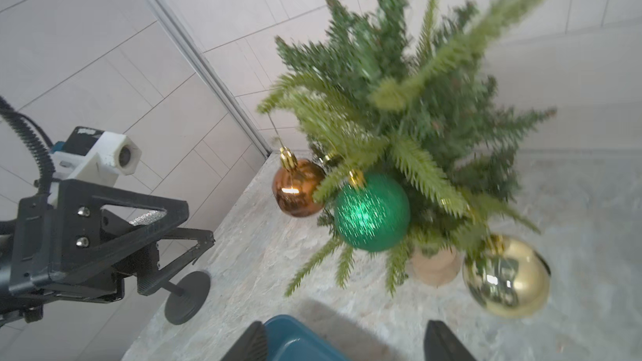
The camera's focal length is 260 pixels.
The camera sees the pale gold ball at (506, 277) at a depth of 188 mm.
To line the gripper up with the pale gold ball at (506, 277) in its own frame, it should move 115 mm right and 53 mm down.
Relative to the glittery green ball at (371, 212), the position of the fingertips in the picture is lower.
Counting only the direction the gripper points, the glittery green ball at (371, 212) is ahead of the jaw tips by 92 mm.
